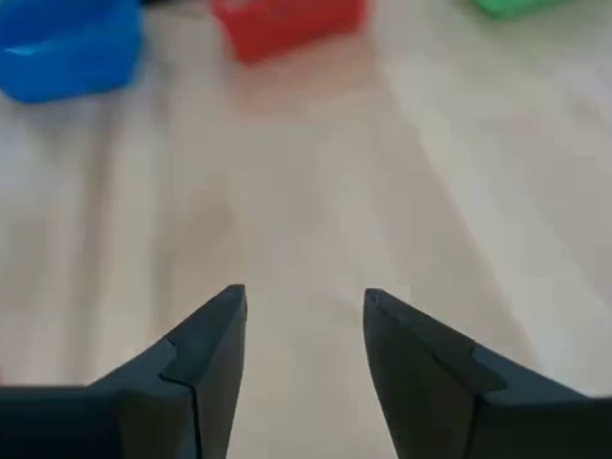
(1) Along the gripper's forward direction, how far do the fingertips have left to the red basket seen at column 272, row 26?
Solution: Approx. 30.2 cm
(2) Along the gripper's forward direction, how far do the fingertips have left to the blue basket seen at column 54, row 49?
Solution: Approx. 29.5 cm
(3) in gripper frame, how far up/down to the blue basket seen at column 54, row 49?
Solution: Up: 7.9 cm
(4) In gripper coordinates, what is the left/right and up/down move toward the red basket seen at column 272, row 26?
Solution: Left: 0.8 cm, up: 9.7 cm
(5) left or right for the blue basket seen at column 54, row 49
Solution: Left
